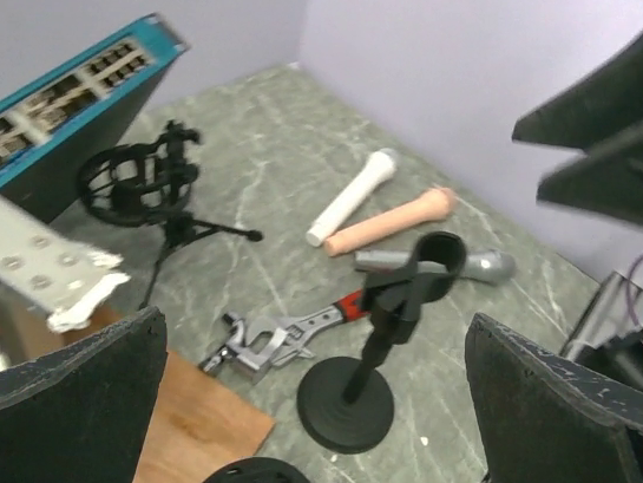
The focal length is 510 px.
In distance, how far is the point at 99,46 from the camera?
0.417 metres

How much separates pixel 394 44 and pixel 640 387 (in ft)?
2.124

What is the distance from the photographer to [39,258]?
0.294 m

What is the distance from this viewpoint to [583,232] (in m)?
0.815

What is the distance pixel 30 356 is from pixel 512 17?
0.729 meters

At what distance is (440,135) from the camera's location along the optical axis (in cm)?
90.4

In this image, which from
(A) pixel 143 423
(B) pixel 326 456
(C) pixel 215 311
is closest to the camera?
(A) pixel 143 423

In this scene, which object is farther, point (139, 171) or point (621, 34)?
point (621, 34)

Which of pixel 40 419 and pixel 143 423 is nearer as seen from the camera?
pixel 40 419

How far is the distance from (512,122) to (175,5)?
0.537m

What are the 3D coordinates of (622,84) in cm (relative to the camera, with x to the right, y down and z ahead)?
(16.5, -8.6, 27.5)

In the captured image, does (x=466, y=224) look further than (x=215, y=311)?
Yes

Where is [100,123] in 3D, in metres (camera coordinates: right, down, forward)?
(-0.179, -0.095, 0.420)

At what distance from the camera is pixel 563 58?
27.90 inches

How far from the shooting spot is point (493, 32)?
76.0 centimetres

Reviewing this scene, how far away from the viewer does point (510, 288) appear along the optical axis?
740 millimetres

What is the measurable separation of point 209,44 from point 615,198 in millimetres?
757

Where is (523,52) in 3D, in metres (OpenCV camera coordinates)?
(0.296, -0.276, 0.744)

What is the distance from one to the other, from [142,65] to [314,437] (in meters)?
0.393

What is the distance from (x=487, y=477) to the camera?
1.786 ft

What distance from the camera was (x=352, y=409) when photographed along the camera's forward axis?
545 millimetres

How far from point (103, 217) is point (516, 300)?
22.02 inches

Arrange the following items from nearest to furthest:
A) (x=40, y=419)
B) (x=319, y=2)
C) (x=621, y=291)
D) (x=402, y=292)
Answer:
(x=40, y=419), (x=402, y=292), (x=621, y=291), (x=319, y=2)
